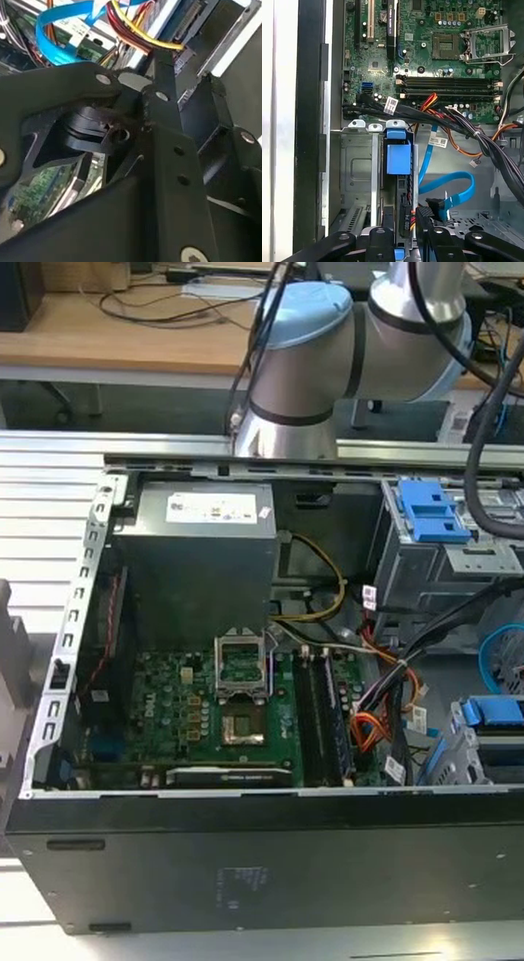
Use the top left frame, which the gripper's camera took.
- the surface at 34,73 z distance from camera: 0.10 m.
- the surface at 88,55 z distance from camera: 0.34 m.
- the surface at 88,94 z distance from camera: 0.10 m.
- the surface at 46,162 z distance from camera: 0.10 m.
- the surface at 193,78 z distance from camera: 0.19 m.
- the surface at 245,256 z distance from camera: 0.08 m.
